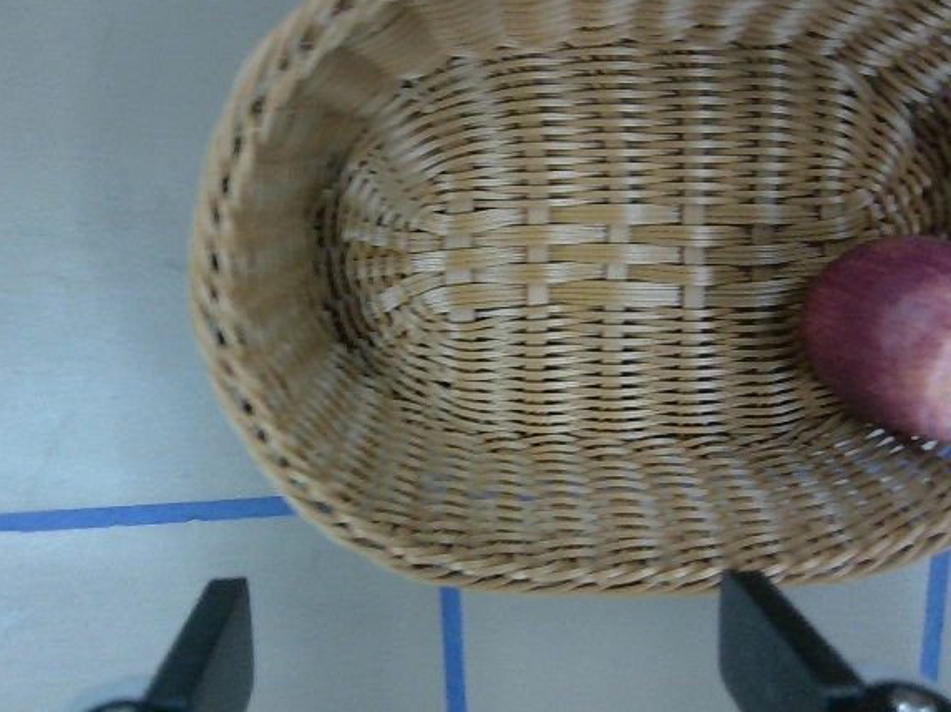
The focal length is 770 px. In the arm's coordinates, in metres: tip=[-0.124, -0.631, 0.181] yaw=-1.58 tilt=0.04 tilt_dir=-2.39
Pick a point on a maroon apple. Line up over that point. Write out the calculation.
Maroon apple: pixel (878, 304)
Going straight down, the gripper lands at: (439, 389)
Error right in the picture ≈ 0.161 m
Error up in the picture ≈ 0.039 m
Picture right, in the arm's axes = (cos(yaw), sin(yaw)) = (cos(-1.58), sin(-1.58)) = (-0.009, -1.000)
Picture up, in the arm's axes = (-sin(yaw), cos(yaw)) = (1.000, -0.009)
Move = error right * picture right + error up * picture up = 0.161 * (-0.009, -1.000) + 0.039 * (1.000, -0.009) = (0.038, -0.161) m
Goal = tip + move = (-0.124, -0.631) + (0.038, -0.161) = (-0.086, -0.792) m
Length of the move = sqrt(0.038^2 + (-0.161)^2) = 0.165 m
Lined up before moving (within 0.02 m)? 0.165 >= 0.02, so no
